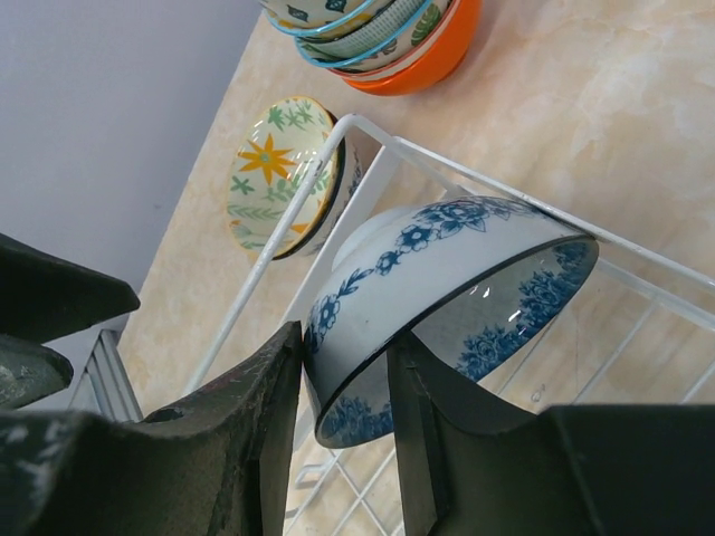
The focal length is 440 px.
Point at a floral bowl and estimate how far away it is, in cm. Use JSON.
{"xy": [470, 273], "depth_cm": 10.9}
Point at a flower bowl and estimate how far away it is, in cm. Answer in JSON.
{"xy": [422, 21], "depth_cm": 24.0}
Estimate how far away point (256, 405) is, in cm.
8.3
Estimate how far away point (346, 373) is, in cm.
11.6
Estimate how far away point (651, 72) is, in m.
0.226
